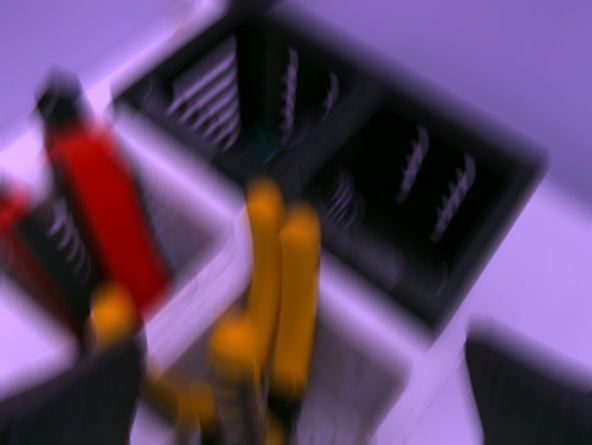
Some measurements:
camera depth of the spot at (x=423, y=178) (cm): 29.9
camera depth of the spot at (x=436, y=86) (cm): 46.9
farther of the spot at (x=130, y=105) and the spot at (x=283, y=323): spot at (x=130, y=105)
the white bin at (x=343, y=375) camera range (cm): 24.8
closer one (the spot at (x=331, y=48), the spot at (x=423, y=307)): spot at (x=423, y=307)
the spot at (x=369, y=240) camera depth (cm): 22.6
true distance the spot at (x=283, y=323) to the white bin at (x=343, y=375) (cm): 6.2
